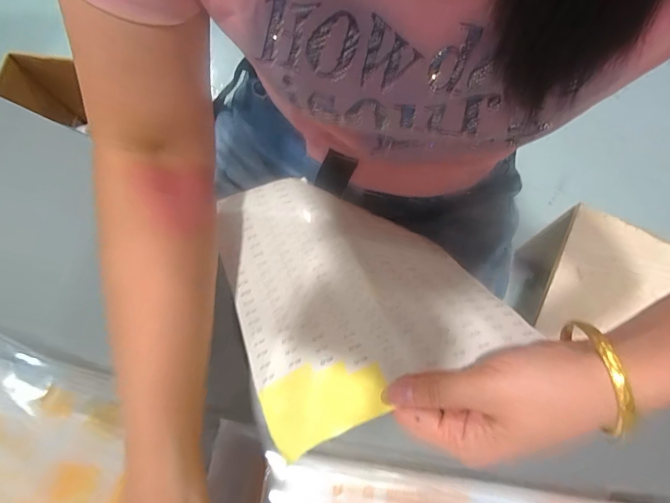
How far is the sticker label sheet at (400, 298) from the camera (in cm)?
31.1
